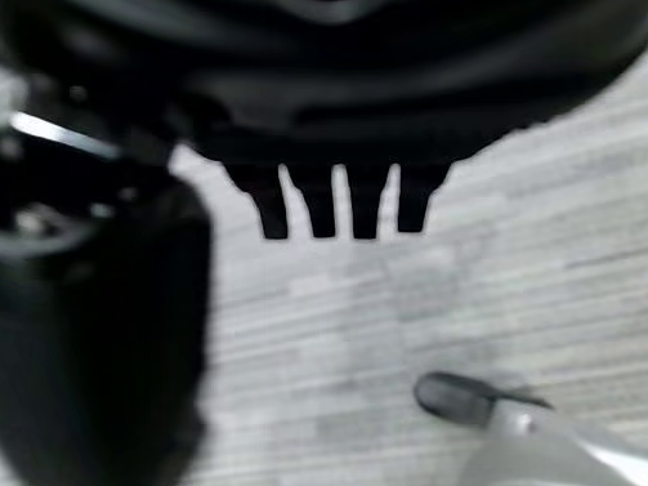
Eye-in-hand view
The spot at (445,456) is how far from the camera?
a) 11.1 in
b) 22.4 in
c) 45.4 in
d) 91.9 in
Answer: b
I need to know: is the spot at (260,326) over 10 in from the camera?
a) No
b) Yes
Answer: b
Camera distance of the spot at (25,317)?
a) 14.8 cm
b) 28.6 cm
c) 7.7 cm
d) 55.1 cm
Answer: c
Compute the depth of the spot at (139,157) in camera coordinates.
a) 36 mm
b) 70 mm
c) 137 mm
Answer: b
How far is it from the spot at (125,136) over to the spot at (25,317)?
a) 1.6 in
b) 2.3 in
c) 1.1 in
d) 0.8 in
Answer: a
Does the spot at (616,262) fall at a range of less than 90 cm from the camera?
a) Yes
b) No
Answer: a
